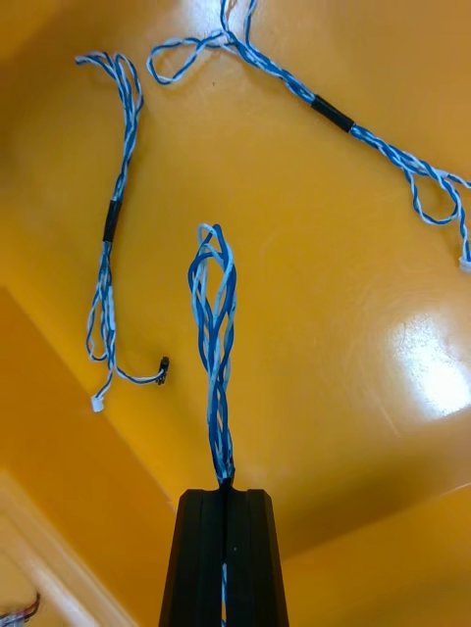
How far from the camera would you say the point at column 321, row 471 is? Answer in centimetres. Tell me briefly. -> It's 21.0 cm away.
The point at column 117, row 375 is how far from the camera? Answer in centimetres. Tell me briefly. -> Close to 20.7 cm.
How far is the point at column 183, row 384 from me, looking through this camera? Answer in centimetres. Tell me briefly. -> 20.4 cm.
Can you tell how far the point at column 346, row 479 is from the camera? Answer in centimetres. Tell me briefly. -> Roughly 21.0 cm from the viewpoint.
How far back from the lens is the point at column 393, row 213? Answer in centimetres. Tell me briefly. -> Roughly 17.0 cm from the viewpoint.
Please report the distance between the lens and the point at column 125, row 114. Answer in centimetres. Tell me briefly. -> It's roughly 16.9 cm from the lens.
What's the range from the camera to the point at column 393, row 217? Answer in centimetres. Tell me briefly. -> Somewhere near 17.1 cm.
